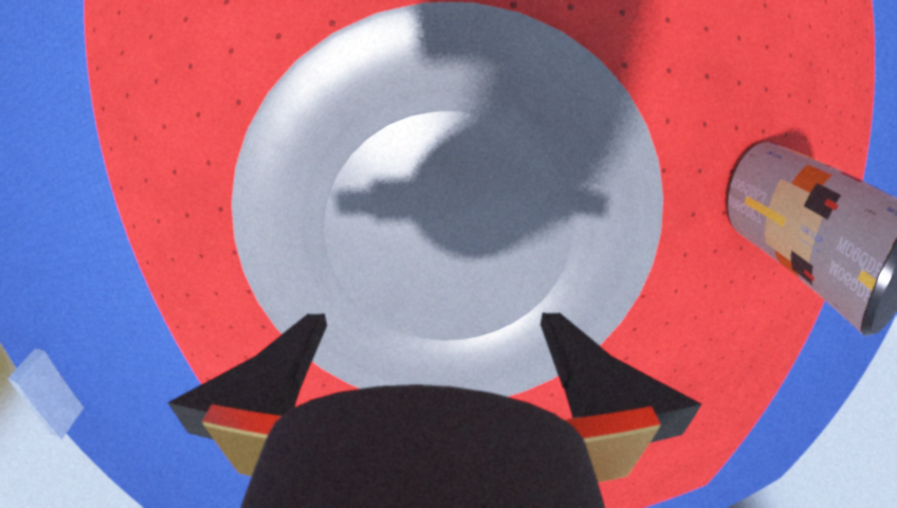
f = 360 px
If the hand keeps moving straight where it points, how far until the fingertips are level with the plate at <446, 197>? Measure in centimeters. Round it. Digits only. 8
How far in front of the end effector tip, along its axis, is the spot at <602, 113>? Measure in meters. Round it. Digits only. 0.07
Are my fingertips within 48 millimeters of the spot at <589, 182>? No
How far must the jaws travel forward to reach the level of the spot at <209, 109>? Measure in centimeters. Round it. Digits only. 8
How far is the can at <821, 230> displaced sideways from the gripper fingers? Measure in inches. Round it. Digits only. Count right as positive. 7
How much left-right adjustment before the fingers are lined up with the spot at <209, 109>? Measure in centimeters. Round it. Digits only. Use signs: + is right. -12
